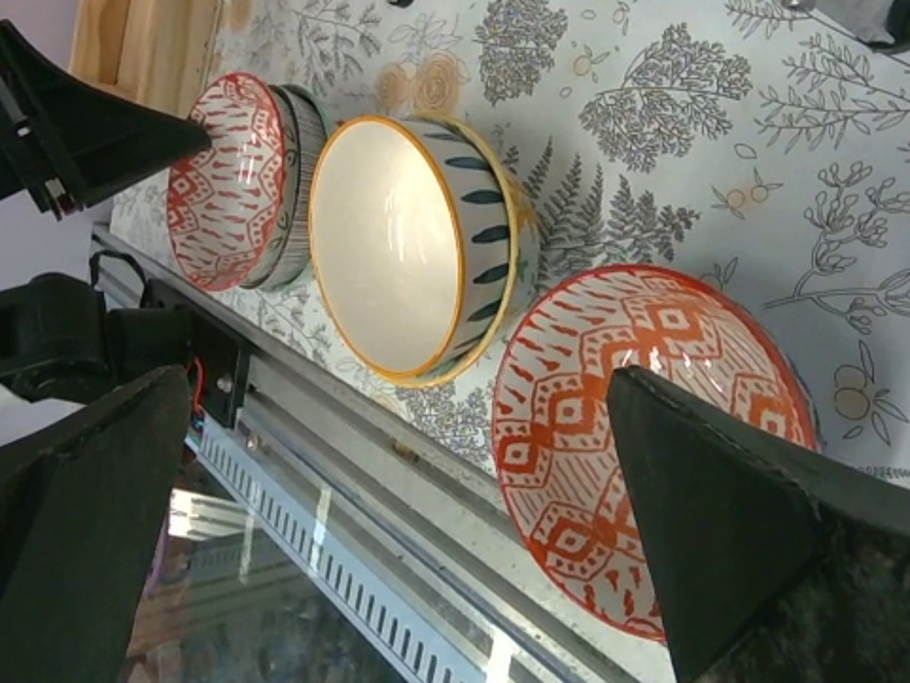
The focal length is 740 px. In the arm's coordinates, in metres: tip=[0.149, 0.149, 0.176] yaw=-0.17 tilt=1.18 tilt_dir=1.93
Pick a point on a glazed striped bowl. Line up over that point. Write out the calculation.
Glazed striped bowl: at (411, 224)
Spot straight below the gripper: (788, 324)
Error right in the image ≈ -0.154 m
Error up in the image ≈ 0.045 m
Image right, in the arm's axes = (cos(yaw), sin(yaw)) = (cos(-0.17), sin(-0.17)) = (0.986, -0.169)
Image up, in the arm's axes = (-sin(yaw), cos(yaw)) = (0.169, 0.986)
Move = error right · image right + error up · image up = -0.154 · (0.986, -0.169) + 0.045 · (0.169, 0.986) = (-0.144, 0.070) m
Goal = tip + move = (0.149, 0.149) + (-0.144, 0.070) = (0.005, 0.219) m
Length of the move = √((-0.144)² + 0.070²) = 0.160 m
Lined up before the move (within 0.02 m)? 0.160 ≥ 0.02, so no
